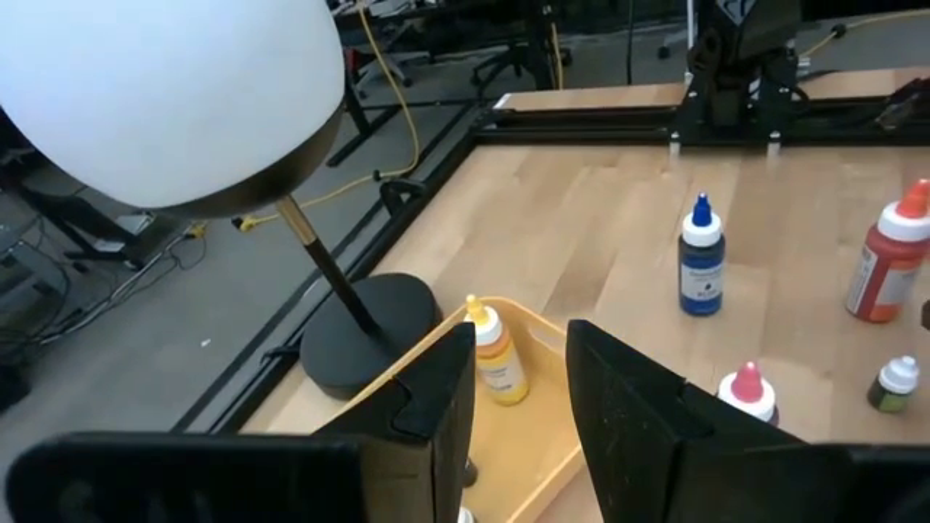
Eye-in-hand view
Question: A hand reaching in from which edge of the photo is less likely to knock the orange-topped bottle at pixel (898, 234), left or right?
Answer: Left

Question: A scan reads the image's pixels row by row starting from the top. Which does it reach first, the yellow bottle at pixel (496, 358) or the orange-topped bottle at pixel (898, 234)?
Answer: The orange-topped bottle

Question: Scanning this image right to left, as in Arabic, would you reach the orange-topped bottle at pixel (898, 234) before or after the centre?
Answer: Before

